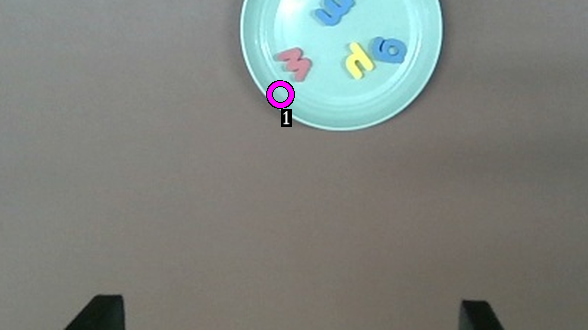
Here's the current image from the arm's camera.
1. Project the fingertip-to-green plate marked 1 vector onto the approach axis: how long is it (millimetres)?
around 426 mm
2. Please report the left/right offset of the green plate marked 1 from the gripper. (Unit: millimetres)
left 39 mm
